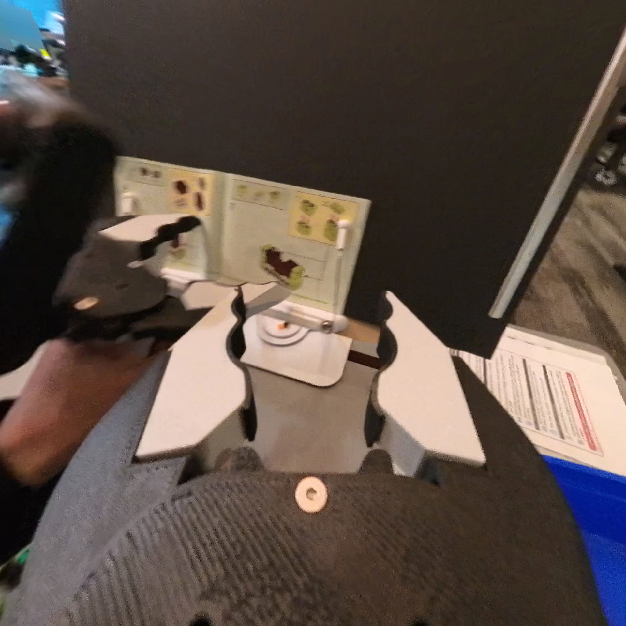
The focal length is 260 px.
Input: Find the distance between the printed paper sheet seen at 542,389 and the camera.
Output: 0.365 m
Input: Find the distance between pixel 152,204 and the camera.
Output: 0.271 m
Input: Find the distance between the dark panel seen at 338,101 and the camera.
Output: 0.197 m
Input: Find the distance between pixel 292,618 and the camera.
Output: 0.037 m
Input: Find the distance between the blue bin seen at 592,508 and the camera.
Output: 0.225 m
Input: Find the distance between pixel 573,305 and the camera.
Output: 1.533 m
